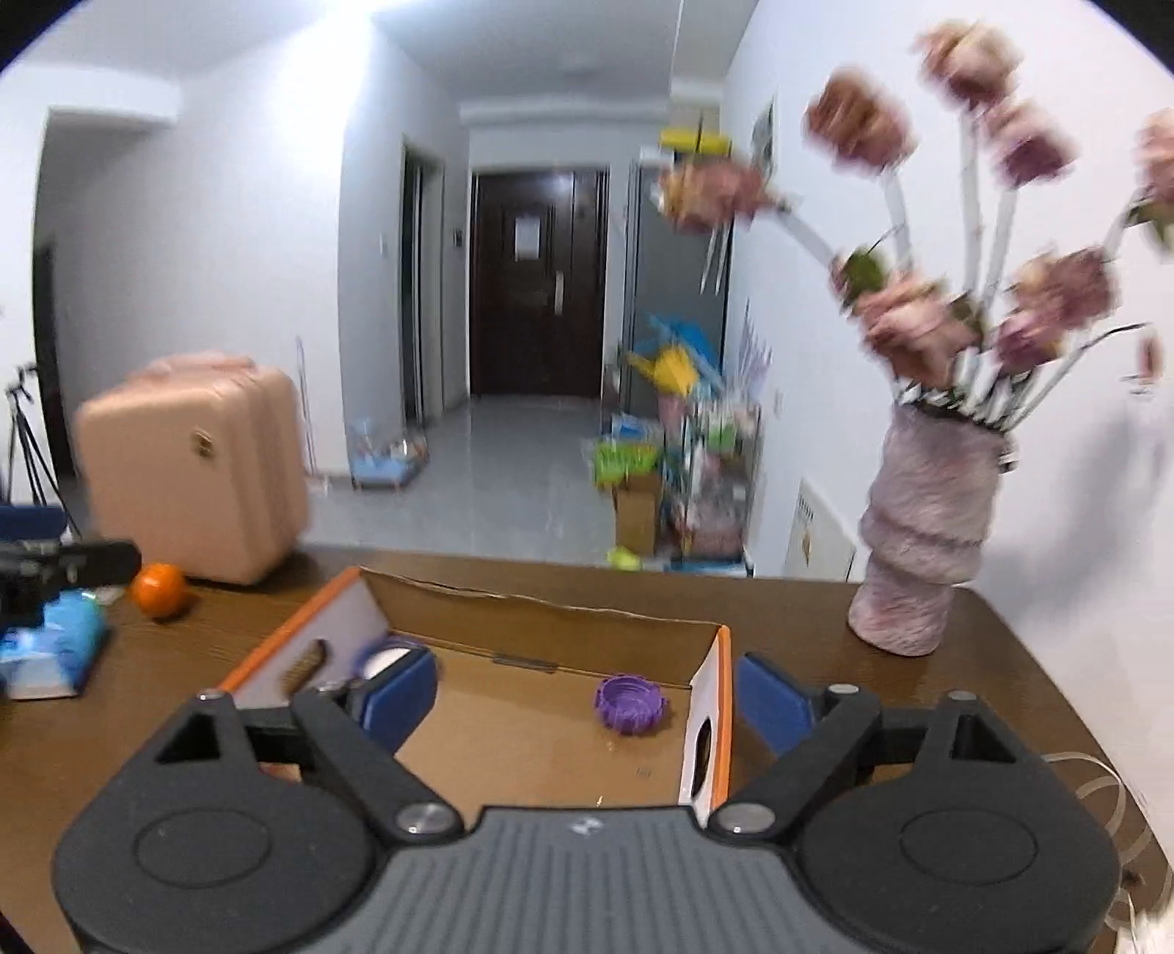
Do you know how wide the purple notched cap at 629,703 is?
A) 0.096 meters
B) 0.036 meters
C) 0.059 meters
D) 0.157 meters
C
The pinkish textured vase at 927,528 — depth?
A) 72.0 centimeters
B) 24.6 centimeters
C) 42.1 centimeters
C
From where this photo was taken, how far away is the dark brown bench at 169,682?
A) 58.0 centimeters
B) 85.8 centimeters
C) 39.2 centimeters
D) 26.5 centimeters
C
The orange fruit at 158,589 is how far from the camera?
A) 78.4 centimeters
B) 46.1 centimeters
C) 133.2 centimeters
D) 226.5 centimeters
B
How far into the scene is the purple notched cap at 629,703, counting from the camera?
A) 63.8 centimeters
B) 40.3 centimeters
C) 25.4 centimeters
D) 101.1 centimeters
B
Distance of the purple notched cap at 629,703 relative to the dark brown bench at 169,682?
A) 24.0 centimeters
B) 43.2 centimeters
B
